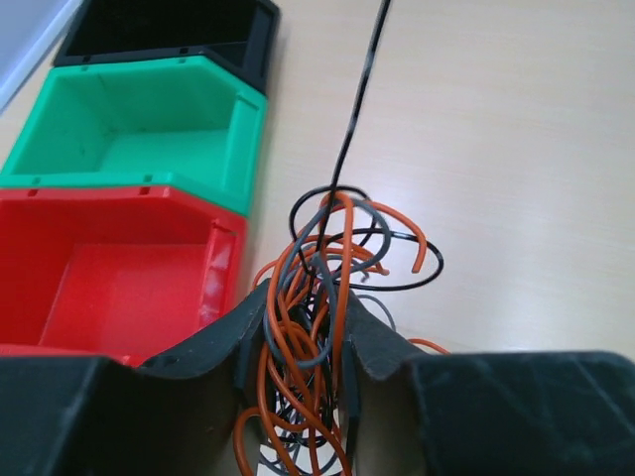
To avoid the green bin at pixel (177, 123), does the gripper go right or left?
right
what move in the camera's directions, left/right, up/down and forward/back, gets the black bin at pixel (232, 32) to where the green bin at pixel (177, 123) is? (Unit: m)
left by 0.043; down by 0.111; back by 0.042
